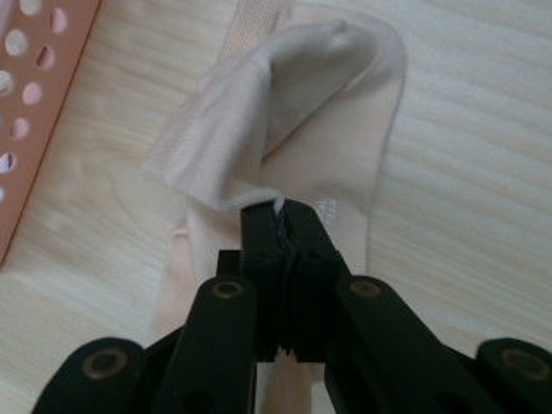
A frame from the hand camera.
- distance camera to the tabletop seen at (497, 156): 6 inches.
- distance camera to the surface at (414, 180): 6 inches.
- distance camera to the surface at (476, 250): 6 inches.
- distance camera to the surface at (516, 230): 6 inches.
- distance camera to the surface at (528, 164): 6 inches.
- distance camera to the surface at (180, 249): 6 inches.
